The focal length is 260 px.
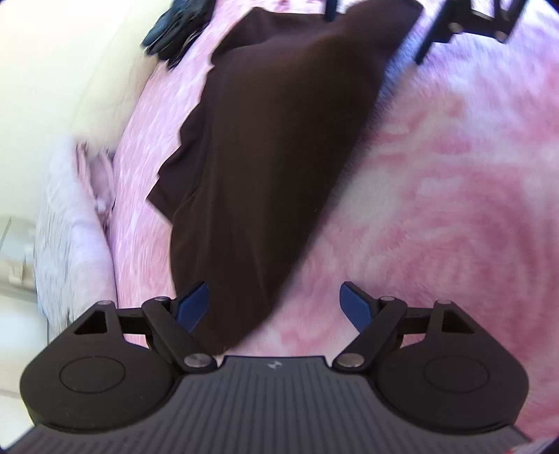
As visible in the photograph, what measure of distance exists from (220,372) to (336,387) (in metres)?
0.029

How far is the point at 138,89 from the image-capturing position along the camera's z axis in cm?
88.4

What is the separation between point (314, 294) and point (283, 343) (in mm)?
43

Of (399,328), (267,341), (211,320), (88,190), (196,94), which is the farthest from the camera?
(88,190)

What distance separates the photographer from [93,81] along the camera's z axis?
76.2 cm

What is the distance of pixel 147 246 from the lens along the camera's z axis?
38.9 centimetres

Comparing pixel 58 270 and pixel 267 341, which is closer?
pixel 267 341

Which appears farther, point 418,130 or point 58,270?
point 58,270

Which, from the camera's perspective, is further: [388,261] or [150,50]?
[150,50]

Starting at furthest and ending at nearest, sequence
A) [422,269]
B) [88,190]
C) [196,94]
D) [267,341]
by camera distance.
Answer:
[88,190]
[196,94]
[267,341]
[422,269]

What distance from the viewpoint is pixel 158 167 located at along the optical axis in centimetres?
44.4

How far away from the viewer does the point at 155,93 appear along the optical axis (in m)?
0.684

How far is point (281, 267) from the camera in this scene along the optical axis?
175mm

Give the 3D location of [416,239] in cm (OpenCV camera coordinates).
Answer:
(6.9, 0.7, 11.4)

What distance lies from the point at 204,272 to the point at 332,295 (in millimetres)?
131

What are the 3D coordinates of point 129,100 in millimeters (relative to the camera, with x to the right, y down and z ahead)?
(-624, -536, 890)

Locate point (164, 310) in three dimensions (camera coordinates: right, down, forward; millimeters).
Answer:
(-42, 32, 88)

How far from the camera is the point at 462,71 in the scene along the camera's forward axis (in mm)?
101

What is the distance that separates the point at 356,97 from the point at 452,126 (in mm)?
64

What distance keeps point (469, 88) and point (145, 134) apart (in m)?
0.710

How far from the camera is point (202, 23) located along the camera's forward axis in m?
0.518

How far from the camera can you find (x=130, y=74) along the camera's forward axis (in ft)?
2.710

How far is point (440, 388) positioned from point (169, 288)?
0.311 meters
